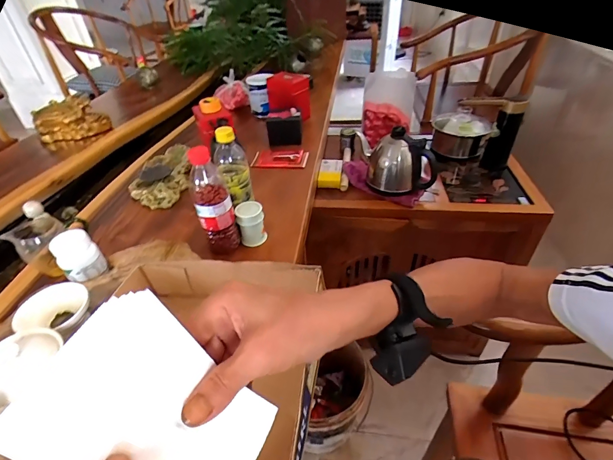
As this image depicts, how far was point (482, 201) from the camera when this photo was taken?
0.885 m

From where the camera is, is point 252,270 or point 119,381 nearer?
point 119,381

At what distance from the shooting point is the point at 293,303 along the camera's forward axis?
0.257m

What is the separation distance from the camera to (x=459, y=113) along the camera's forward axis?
101.6cm

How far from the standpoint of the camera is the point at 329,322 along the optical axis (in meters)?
0.258

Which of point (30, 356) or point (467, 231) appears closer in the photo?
point (30, 356)

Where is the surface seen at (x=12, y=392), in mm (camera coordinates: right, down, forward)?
(-302, 166, 352)

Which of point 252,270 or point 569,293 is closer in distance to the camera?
point 569,293

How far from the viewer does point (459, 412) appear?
0.661 m

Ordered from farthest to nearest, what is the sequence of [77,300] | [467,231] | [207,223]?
[467,231]
[207,223]
[77,300]

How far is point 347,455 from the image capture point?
101.0 cm

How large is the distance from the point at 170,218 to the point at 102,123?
0.621m

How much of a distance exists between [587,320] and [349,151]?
2.810 ft

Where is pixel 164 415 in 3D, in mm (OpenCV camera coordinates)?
(-90, 118, 218)

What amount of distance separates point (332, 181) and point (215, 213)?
0.433 metres

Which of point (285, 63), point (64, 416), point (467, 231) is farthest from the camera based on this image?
point (285, 63)

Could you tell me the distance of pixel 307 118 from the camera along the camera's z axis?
1.158 meters

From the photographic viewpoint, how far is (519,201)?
874 millimetres

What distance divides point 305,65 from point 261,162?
80.3cm

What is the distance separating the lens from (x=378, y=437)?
105.4 cm

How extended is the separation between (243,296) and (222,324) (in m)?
0.026

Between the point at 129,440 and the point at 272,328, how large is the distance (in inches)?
4.06

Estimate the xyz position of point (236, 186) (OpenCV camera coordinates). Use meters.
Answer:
(-0.131, -0.083, 0.646)
